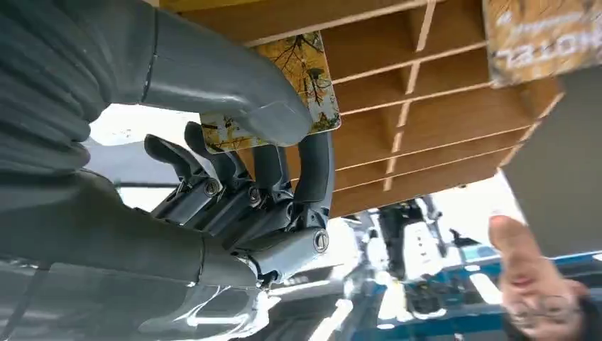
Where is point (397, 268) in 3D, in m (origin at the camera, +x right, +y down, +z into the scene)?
(0.645, 0.639, 2.052)

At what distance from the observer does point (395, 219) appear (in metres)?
2.16

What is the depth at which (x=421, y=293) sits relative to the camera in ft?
6.92

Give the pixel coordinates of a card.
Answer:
(302, 79)

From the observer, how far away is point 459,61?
0.17 meters

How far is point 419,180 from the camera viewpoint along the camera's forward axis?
0.26 metres

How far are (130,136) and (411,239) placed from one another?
2.05 meters

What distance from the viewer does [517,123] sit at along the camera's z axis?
8.25 inches

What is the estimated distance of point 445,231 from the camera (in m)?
2.23

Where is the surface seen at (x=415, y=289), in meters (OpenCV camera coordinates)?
(0.789, 0.808, 2.115)

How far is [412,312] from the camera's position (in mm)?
2082

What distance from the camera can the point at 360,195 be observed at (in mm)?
277
